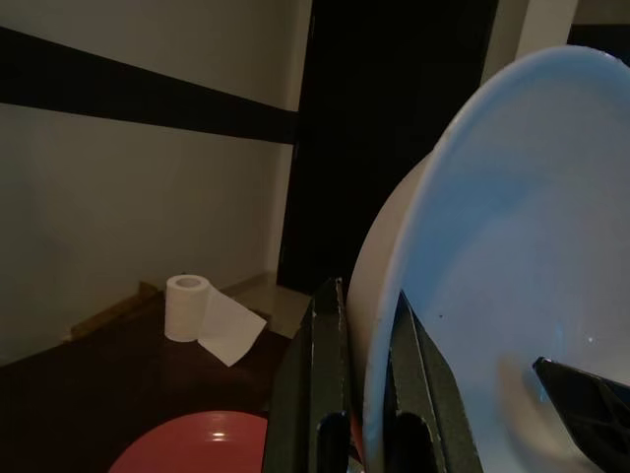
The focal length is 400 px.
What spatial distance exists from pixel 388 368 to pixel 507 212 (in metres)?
0.079

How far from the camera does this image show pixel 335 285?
0.303 ft

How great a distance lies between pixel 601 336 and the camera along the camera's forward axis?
0.157 meters

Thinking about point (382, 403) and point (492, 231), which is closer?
point (382, 403)

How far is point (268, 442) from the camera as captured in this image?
0.207 ft

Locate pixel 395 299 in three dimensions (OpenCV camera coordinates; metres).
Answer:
(0.014, 0.012, 0.074)

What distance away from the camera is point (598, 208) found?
139 millimetres

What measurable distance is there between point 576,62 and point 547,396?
0.113 m

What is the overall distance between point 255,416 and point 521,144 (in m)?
0.511

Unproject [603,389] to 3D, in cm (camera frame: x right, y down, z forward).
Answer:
(9.7, 5.4, 13.8)

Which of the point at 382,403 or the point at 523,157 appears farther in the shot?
the point at 523,157

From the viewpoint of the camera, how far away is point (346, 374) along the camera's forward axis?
7.0 cm

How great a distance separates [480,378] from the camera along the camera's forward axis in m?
0.132

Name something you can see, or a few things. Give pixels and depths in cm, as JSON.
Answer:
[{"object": "toilet paper roll", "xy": [187, 307], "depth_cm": 65.5}]

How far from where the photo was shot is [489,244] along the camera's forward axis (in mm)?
129

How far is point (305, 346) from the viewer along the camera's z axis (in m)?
0.077

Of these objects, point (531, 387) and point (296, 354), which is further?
point (531, 387)

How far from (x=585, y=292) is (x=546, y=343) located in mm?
25
